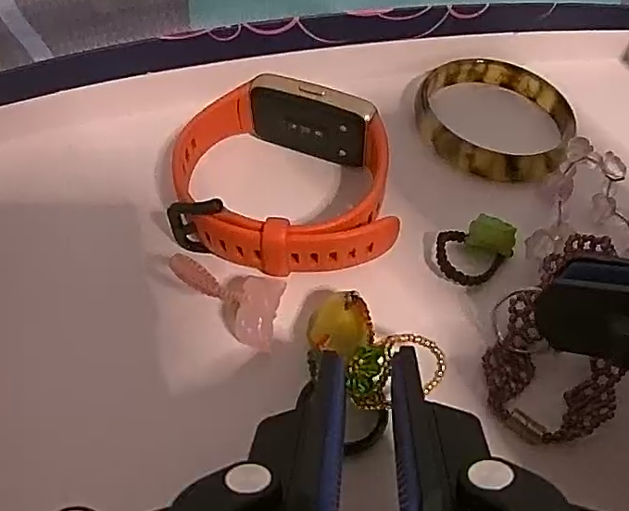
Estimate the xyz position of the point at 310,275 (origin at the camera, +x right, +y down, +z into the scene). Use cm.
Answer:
(-0.1, 0.6, 15.9)

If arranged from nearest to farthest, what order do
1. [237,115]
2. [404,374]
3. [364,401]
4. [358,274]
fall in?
[404,374] < [364,401] < [358,274] < [237,115]

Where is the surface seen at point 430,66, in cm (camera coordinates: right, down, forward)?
(4.5, -7.5, 21.4)

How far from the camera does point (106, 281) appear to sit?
0.158 metres

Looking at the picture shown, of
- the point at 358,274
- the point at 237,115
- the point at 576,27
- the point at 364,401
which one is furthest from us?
the point at 576,27

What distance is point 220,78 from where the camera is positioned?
0.199 meters

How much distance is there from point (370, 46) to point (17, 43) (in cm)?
16.3

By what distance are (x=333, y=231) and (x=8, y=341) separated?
98mm

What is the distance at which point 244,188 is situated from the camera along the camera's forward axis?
0.590 ft

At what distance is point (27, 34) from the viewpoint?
225 millimetres

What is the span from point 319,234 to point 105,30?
0.162 meters

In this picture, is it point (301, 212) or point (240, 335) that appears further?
point (301, 212)

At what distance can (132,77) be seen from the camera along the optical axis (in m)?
0.191

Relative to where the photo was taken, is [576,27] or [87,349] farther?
[576,27]

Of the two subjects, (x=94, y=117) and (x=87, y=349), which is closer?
(x=87, y=349)

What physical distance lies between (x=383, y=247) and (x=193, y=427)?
72 mm

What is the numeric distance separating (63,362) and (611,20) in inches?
10.05

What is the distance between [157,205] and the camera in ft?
0.573

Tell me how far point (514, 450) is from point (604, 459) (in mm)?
25

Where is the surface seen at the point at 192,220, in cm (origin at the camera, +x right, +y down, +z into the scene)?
(-3.3, -0.9, 15.3)

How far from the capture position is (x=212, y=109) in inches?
6.97

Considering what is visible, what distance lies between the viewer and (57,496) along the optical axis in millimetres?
120

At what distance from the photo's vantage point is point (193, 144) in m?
0.177
